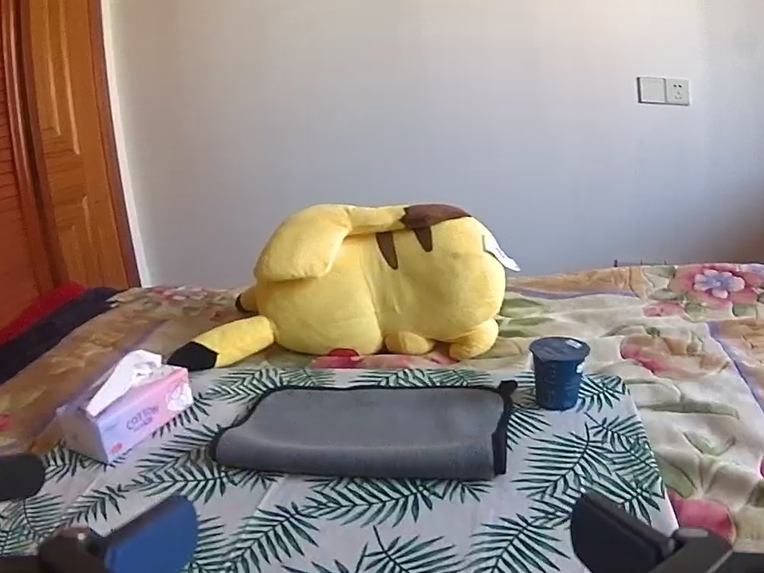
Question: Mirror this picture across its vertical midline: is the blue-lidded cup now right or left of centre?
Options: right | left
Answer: left

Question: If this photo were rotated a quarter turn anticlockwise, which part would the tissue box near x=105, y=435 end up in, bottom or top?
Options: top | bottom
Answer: bottom

